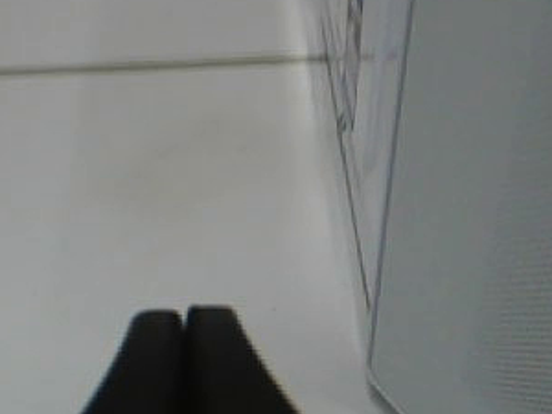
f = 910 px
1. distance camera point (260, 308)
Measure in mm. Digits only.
407
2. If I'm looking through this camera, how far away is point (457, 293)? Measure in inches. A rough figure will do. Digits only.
11
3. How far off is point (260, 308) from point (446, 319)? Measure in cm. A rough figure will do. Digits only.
12
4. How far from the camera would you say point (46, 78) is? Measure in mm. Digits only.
539
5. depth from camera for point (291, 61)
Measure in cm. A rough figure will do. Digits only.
55
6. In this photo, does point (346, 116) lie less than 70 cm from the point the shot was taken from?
yes
